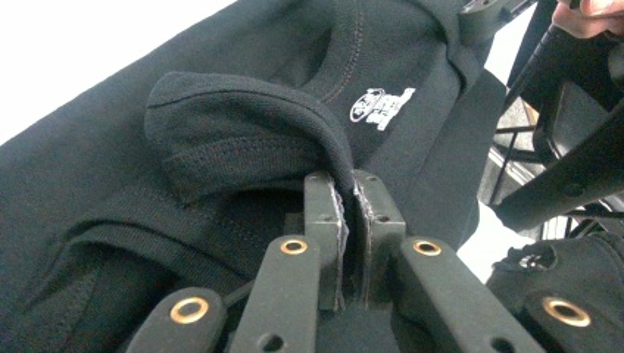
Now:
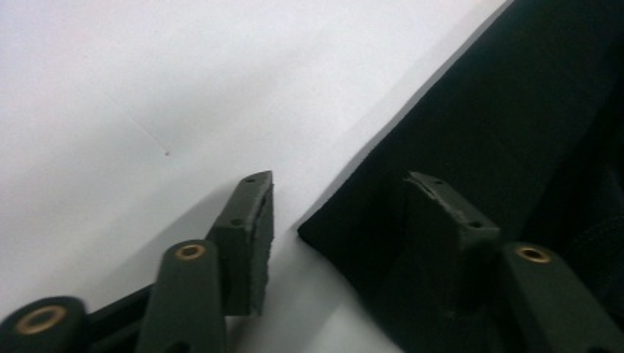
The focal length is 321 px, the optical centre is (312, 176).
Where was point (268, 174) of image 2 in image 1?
on the gripper
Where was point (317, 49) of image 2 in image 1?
out of view
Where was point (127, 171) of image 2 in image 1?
out of view
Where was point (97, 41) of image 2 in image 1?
out of view
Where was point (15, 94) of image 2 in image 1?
out of view
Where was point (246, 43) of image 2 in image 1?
out of view
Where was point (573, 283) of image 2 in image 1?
on the gripper
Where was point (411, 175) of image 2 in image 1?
on the gripper
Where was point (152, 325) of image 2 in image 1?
on the gripper
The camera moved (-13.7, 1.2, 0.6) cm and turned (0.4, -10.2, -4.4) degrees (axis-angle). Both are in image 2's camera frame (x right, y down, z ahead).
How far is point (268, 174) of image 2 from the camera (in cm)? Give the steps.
Match in image 1: it moves with the camera, so can't triangulate
Depth by eye ~ 11.1 cm
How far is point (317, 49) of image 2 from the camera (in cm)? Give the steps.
Match in image 1: out of view, so can't triangulate
Depth by eye ~ 14.6 cm
